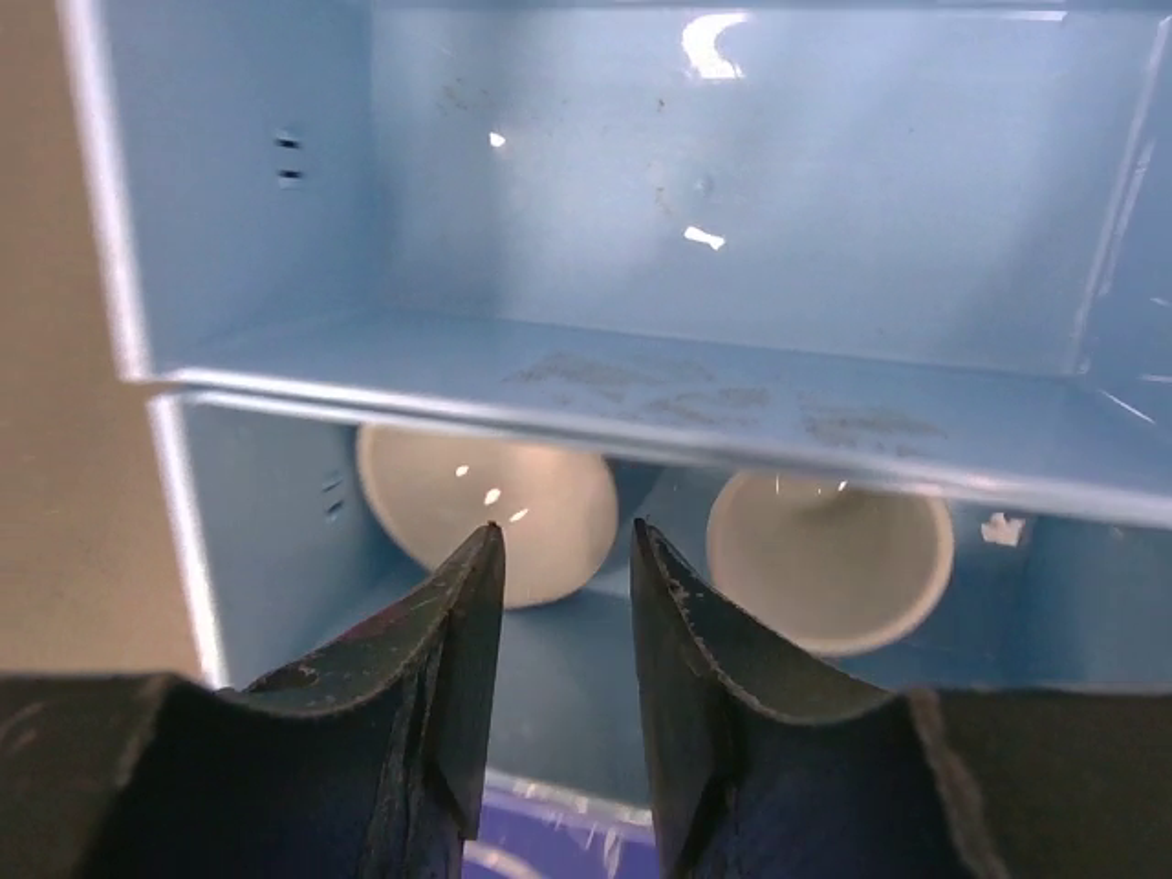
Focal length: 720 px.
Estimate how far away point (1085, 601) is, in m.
0.137
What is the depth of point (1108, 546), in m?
0.129
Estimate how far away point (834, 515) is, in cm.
15.0
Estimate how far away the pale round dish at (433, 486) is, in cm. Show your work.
True size ≈ 6.0 cm
Opposite edges: (372, 508), (614, 535)
Size in the image = √((614 - 372)² + (535 - 508)²) = 244 px
Distance from the camera = focal length × true size / size in the image = 720 × 6.0 / 244 = 17.7 cm
